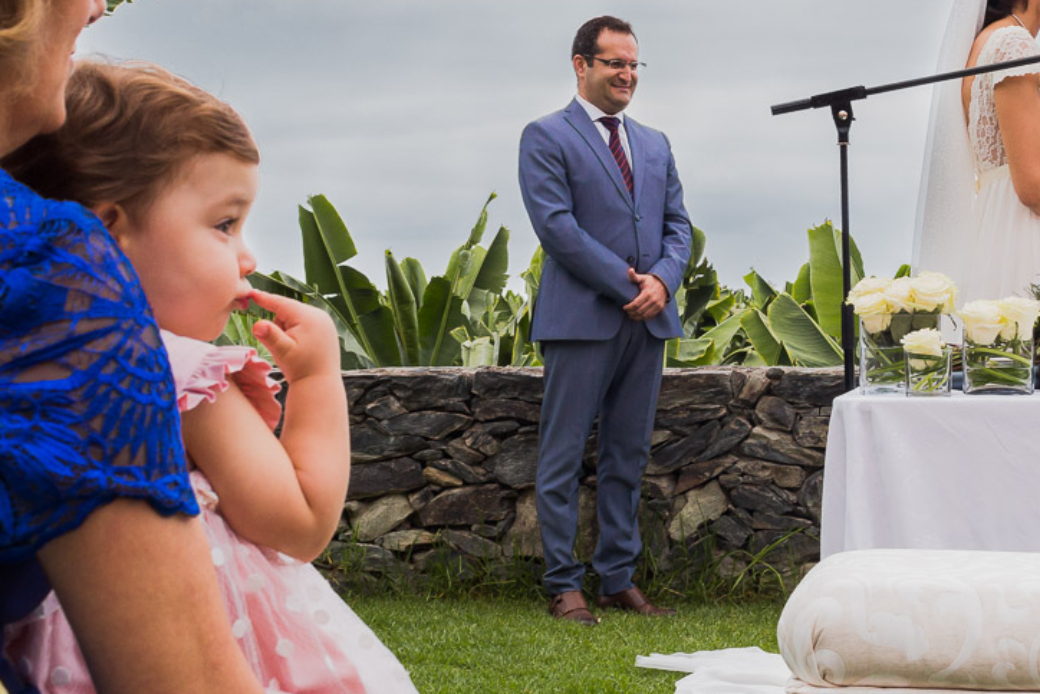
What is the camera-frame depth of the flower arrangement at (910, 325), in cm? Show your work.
Edge pixels: (923, 271), (923, 394)
Physical size parallel to the image plane ≈ 28.1 cm
Size in the image = 394 - 271 = 123 px
Focal length ≈ 1400 px
Distance = focal length * physical size / size in the image = 1400 * 28.1 / 123 = 319.8 cm
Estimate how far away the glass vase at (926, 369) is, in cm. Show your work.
Edge pixels: (944, 344), (943, 394)
Physical size parallel to the image plane ≈ 11.3 cm
Size in the image = sqrt((944 - 943)^2 + (394 - 344)^2) = 50 px
Distance = focal length * physical size / size in the image = 1400 * 11.3 / 50 = 316.4 cm
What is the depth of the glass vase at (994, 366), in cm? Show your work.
Edge pixels: (963, 366), (1032, 366)
Physical size parallel to the image plane ≈ 15.9 cm
Size in the image = 1032 - 963 = 69 px
Distance = focal length * physical size / size in the image = 1400 * 15.9 / 69 = 322.6 cm
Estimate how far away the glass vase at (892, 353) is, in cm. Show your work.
Edge pixels: (859, 352), (947, 352)
Physical size parallel to the image plane ≈ 20.6 cm
Size in the image = 947 - 859 = 88 px
Distance = focal length * physical size / size in the image = 1400 * 20.6 / 88 = 327.7 cm
